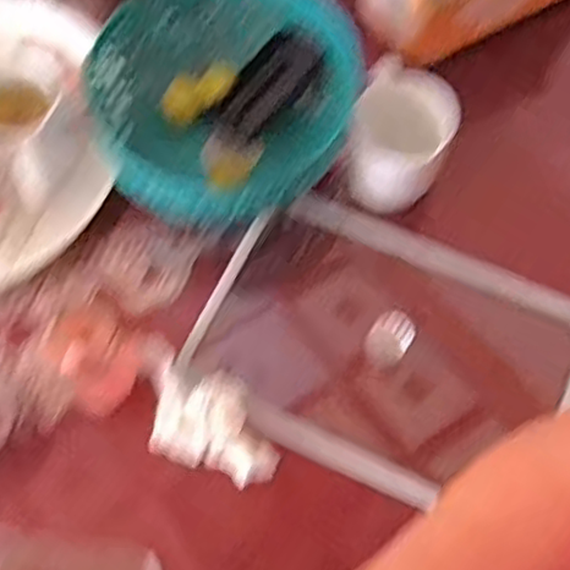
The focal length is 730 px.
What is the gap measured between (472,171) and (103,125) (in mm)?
375

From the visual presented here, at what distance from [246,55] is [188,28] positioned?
0.175 ft

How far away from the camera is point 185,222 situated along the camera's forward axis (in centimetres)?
59.8

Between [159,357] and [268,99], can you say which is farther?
[268,99]

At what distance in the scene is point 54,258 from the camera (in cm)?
61.4

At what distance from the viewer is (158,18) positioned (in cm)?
62.9

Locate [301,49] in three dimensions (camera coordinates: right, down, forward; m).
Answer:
(0.014, -0.200, 0.634)

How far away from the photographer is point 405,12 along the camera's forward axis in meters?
0.650

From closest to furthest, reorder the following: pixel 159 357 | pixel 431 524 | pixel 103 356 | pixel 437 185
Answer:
1. pixel 431 524
2. pixel 103 356
3. pixel 159 357
4. pixel 437 185

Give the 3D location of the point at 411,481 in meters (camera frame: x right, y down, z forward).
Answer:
(0.092, 0.143, 0.532)

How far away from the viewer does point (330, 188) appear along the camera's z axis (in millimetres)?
632

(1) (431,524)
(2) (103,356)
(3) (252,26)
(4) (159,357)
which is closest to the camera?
(1) (431,524)

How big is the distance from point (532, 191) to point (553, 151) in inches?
1.74

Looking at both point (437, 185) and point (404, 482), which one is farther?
point (437, 185)

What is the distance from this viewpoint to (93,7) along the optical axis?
2.445 ft

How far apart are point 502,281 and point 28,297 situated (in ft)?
1.279

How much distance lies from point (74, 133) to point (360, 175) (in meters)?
0.239

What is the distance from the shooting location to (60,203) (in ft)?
2.007

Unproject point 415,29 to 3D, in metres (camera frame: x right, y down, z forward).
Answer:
(0.116, -0.226, 0.664)

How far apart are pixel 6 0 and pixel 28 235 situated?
26.3 centimetres

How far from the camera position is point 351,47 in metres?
0.625

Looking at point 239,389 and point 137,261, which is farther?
point 137,261

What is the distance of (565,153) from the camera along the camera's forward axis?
2.471 ft
